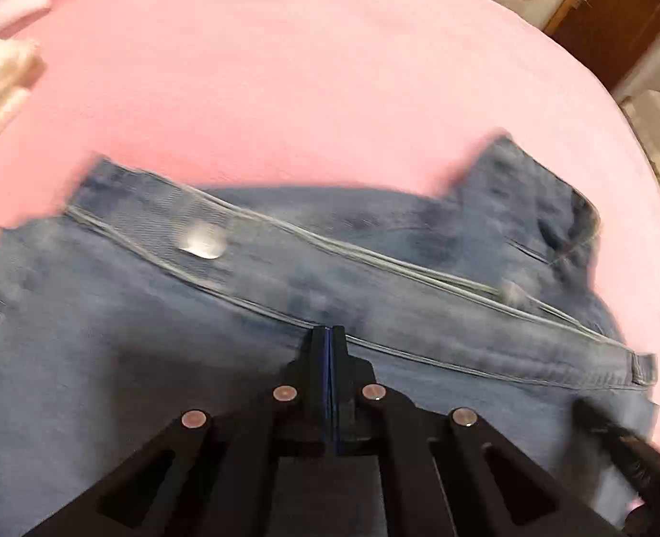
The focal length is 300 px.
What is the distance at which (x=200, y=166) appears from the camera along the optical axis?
139mm

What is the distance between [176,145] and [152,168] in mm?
20

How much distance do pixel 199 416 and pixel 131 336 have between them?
0.235 feet

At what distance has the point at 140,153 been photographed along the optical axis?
0.13 m

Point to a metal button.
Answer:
(203, 242)

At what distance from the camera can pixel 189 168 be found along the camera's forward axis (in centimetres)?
13.8

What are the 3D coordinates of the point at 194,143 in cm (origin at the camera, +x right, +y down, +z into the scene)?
(-7.6, -6.9, 14.2)

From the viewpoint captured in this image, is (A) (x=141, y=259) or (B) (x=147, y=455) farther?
(A) (x=141, y=259)

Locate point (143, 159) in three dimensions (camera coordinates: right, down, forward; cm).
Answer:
(-10.4, -6.0, 13.2)

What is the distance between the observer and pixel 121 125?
13.4cm

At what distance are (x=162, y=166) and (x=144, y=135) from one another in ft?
0.10

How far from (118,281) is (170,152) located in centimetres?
7.5

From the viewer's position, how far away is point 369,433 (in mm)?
69

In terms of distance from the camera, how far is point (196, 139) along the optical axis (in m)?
0.14

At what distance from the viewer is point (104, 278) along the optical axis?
115 millimetres

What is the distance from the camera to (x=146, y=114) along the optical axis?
140mm
